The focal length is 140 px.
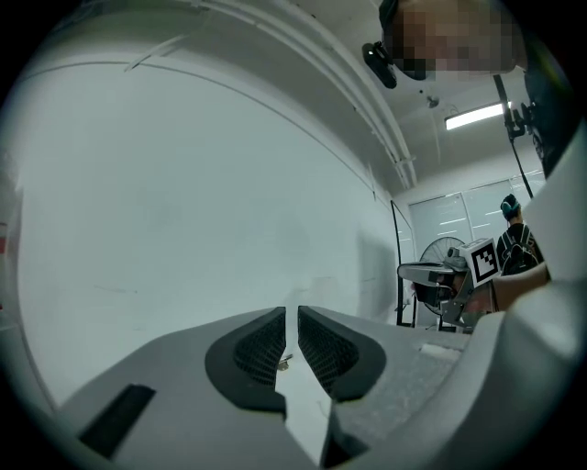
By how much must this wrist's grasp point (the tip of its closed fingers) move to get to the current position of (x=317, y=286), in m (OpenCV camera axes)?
(0.090, 0.160, 0.452)

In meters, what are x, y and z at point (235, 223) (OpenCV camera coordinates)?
(-0.231, -0.051, 0.513)

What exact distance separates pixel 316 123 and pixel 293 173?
88.7 centimetres

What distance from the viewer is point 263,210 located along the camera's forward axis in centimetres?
60.4

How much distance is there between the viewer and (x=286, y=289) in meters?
0.601

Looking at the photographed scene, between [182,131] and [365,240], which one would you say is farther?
[365,240]

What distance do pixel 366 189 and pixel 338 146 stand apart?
0.615 meters

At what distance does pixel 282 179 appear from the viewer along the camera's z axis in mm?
706

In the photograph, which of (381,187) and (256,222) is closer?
(256,222)

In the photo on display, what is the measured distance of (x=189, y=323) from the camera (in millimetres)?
342

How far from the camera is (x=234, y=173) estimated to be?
53.9 cm

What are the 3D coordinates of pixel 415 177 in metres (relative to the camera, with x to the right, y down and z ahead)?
(2.364, -1.151, 2.071)

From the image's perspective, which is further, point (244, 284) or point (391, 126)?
point (391, 126)

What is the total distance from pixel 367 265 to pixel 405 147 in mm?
1883

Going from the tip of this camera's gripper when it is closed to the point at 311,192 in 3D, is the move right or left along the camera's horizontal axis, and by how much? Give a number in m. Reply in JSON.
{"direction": "right", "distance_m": 0.097}

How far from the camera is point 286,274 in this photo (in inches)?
24.25

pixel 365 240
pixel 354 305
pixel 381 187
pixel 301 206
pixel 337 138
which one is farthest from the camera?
pixel 381 187

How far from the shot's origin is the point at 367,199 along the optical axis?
150.1cm

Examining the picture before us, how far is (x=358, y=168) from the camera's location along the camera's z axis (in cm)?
156.4

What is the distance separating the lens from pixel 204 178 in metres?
0.456

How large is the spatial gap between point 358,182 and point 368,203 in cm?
27.6

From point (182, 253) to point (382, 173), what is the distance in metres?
3.251

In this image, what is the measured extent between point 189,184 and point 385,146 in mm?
2297

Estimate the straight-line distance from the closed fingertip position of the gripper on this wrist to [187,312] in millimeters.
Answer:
468

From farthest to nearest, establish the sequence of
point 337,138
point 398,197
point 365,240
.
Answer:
point 398,197 → point 337,138 → point 365,240

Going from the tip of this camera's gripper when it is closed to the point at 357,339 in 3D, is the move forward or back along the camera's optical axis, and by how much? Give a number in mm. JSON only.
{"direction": "back", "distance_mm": 47}

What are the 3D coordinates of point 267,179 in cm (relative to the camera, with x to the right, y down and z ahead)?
(-13.5, -28.1, 64.7)
